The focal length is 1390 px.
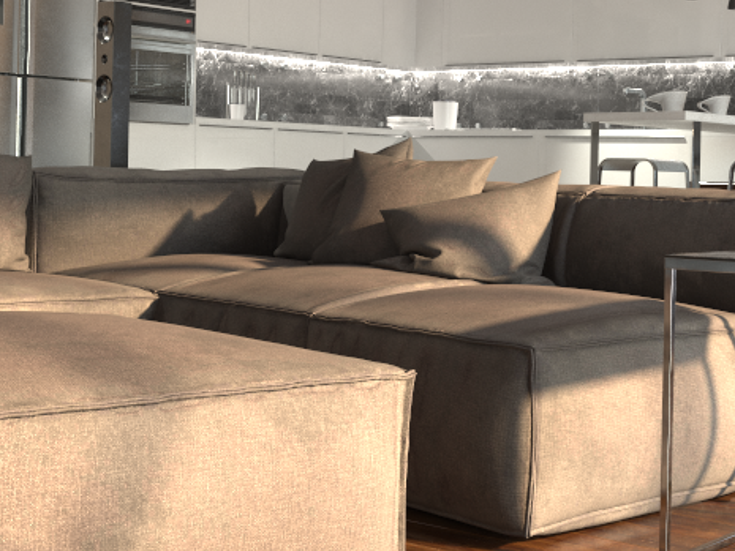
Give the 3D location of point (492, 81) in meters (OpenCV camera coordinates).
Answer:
(0.90, -1.41, 10.03)

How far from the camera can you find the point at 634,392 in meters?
2.74

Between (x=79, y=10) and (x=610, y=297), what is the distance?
542 centimetres

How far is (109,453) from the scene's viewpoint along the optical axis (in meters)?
1.97

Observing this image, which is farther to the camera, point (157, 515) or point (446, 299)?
point (446, 299)

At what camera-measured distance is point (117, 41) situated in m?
4.94

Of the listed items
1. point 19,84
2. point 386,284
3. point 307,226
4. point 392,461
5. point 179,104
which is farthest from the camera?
point 179,104

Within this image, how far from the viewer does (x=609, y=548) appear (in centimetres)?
262

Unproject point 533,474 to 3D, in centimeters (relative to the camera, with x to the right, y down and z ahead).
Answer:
(31, 37, 260)

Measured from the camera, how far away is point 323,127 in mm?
9125

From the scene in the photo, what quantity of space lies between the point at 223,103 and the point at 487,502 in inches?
272

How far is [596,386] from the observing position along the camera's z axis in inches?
105

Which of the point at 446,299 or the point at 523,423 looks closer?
the point at 523,423

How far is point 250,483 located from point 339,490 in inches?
6.3

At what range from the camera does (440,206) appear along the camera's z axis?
12.0 feet

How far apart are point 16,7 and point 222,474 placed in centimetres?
590

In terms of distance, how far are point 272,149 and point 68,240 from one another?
15.1ft

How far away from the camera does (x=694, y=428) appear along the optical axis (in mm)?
2840

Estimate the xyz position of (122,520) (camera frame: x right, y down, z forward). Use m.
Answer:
(-0.32, 0.32, 1.97)

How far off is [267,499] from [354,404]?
0.68ft

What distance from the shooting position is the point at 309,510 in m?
2.15

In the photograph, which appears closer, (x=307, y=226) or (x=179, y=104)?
(x=307, y=226)

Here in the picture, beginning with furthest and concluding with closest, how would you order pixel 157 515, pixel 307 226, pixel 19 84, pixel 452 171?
pixel 19 84
pixel 307 226
pixel 452 171
pixel 157 515
